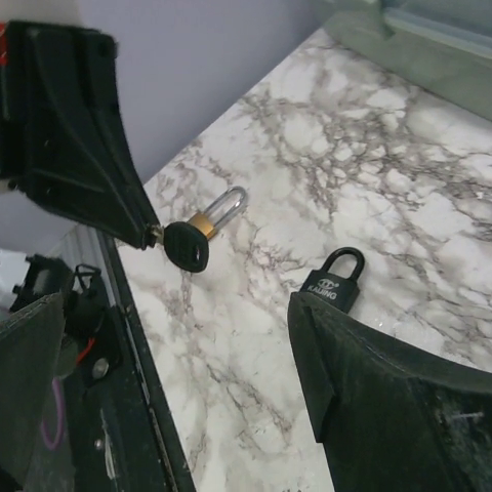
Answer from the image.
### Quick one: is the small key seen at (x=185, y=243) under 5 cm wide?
yep

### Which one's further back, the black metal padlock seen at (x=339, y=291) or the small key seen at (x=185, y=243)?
the black metal padlock

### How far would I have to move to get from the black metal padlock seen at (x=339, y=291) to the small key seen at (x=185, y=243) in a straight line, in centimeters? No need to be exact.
24 cm

